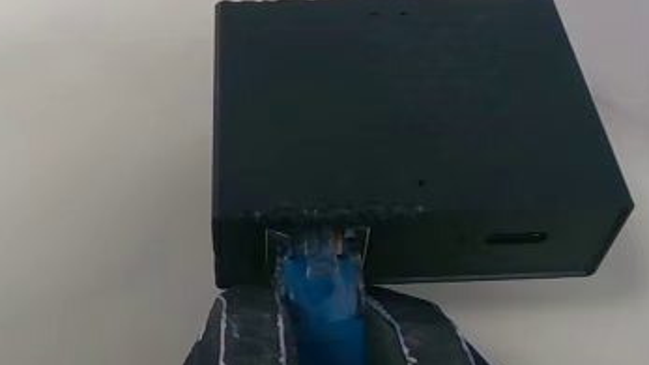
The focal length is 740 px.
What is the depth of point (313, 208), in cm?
9.2
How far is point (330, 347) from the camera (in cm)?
8.7
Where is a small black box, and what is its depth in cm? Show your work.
Location: (425, 120)
Edge pixels: (214, 142), (605, 134)
Size in pixels = √((605 - 214)² + (142 - 134)²) = 391 px
Real size ≈ 5.3 cm
Depth = focal length · real size / size in pixels = 740 · 5.3 / 391 = 10.0 cm
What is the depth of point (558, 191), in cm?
9.4
